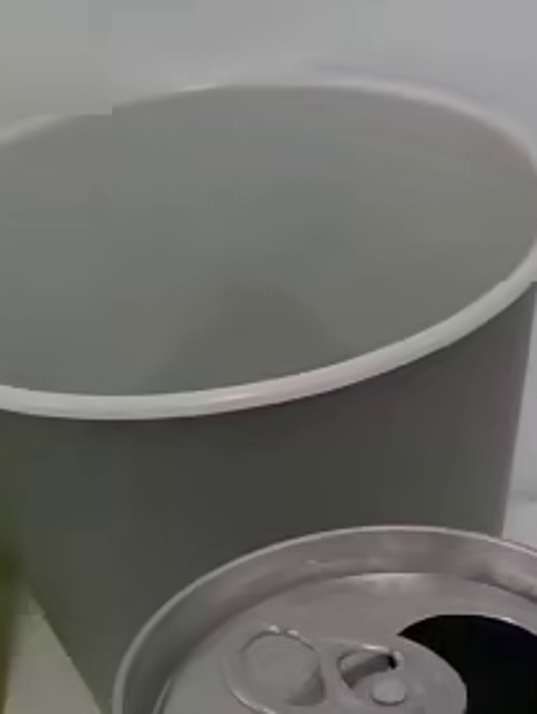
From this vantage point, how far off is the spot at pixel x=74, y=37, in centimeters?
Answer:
Depth: 39.0 cm.
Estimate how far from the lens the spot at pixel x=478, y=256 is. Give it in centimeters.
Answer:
Its depth is about 35.2 cm.
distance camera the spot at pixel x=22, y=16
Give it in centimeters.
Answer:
I'd estimate 38.6 cm.
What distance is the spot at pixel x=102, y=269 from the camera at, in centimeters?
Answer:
40.4 cm from the camera.
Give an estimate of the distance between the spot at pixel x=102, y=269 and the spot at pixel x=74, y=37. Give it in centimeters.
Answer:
It's about 8.3 cm.
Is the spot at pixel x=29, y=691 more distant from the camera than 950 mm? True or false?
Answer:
False.
